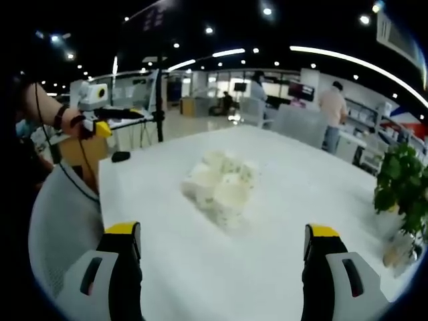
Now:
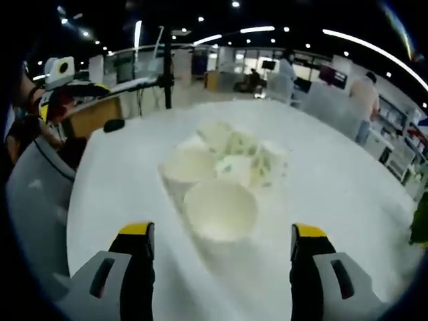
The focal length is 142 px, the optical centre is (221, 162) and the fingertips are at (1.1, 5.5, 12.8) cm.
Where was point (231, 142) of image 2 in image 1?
[224, 164]
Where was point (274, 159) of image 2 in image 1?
[254, 171]
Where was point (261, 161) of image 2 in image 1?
[245, 174]
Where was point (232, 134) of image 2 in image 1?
[224, 159]
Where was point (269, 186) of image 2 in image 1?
[252, 188]
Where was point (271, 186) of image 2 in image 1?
[253, 188]
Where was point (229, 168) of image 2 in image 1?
[228, 180]
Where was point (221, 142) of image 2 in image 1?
[218, 165]
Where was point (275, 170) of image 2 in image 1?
[255, 178]
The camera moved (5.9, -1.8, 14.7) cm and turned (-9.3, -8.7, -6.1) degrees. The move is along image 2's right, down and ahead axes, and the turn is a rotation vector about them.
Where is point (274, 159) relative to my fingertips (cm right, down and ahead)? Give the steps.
Same point in image 1: (254, 171)
Lens distortion: small
With the camera's turn undone = (254, 171) rotated by (9.3, 8.7, 6.1) degrees = (278, 153)
Parallax in y = 153 - 159 = -6 px, too small to triangulate
Depth by eye ≈ 20.9 cm
Right of the camera ≈ 8.3 cm
Down from the camera ≈ -0.5 cm
From the fingertips = (right, down, depth) - fingertips = (8.3, -0.5, 20.9) - (1.1, 5.5, 12.8) = (7.2, -6.0, 8.1) cm
Between the fingers? no
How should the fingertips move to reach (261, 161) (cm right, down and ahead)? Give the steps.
Same point in image 1: (245, 174)
Lens distortion: small
With the camera's turn undone = (245, 174) rotated by (9.3, 8.7, 6.1) degrees = (268, 155)
Parallax in x = 268 - 261 = 7 px, too small to triangulate
Depth by eye ≈ 22.4 cm
Right of the camera ≈ 6.6 cm
Down from the camera ≈ -0.2 cm
From the fingertips = (right, down, depth) - fingertips = (6.6, -0.2, 22.4) - (1.1, 5.5, 12.8) = (5.5, -5.7, 9.6) cm
Between the fingers? no
